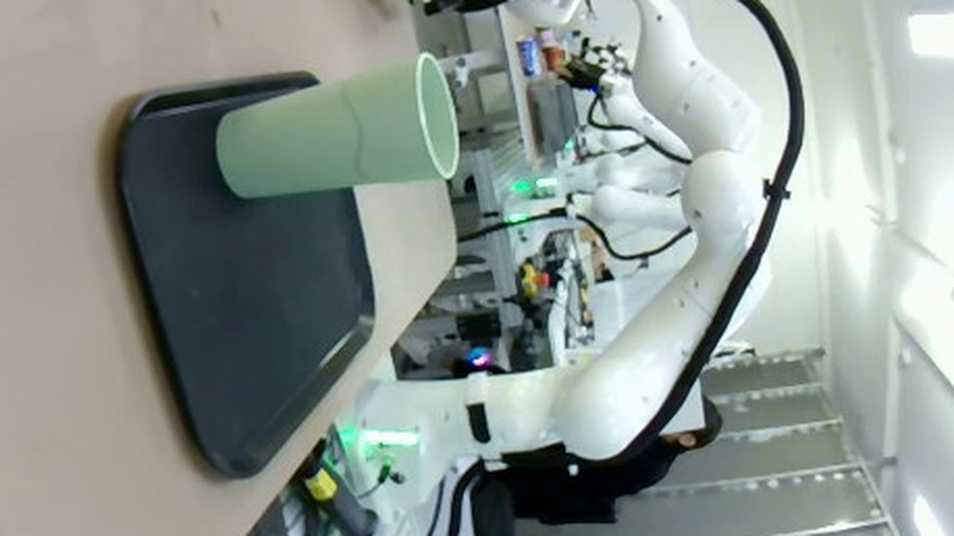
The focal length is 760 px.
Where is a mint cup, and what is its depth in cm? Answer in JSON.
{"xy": [343, 136], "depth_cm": 48.6}
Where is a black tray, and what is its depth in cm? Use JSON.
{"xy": [252, 314], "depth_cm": 54.9}
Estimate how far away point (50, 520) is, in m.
0.338
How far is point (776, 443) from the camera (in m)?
4.328
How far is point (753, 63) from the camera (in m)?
4.446
